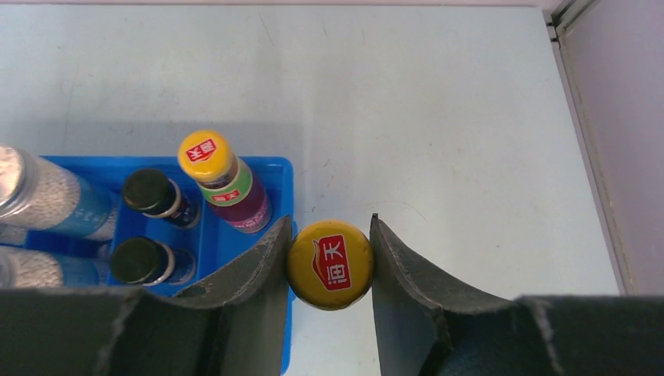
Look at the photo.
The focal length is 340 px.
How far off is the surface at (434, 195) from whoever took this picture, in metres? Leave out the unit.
0.424

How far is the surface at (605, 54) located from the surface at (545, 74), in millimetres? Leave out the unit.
86

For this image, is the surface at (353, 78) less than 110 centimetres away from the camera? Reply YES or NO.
YES.

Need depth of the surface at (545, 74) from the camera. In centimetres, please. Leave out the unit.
48.6

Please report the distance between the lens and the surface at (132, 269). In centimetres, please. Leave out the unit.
27.4

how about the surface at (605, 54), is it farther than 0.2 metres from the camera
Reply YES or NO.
YES.

